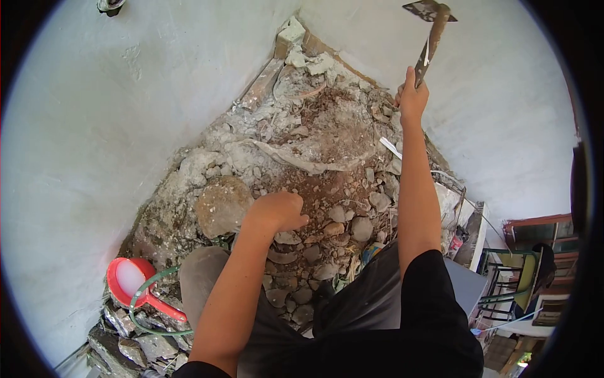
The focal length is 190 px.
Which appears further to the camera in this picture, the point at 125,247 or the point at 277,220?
the point at 125,247

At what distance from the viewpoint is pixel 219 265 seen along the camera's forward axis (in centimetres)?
28.1

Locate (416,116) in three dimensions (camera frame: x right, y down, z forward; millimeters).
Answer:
(243, -145, 296)

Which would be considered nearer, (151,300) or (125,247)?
(151,300)

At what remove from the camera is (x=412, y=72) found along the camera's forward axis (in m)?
0.290

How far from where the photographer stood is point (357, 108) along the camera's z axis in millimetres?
635

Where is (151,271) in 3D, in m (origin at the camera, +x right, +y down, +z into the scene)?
(-0.412, 0.238, 0.424)

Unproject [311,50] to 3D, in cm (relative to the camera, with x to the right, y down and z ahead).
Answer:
(8.4, -59.5, 65.9)

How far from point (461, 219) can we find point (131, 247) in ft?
4.789

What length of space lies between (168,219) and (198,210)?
0.140 meters

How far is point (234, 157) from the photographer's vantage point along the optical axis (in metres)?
0.600

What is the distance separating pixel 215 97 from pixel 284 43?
1.049 ft

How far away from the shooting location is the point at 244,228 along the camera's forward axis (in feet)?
0.862

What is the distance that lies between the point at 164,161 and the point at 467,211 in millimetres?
1342

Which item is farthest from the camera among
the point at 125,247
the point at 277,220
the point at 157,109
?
the point at 125,247

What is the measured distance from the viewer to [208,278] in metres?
0.264

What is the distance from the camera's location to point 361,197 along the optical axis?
0.663 meters

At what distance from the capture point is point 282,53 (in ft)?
2.007

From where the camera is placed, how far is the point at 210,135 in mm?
622

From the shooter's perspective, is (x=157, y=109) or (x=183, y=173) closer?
(x=157, y=109)

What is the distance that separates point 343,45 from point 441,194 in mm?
750

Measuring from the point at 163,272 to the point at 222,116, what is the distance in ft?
1.833

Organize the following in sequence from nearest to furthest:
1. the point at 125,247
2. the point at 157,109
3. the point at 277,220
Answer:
the point at 277,220
the point at 157,109
the point at 125,247
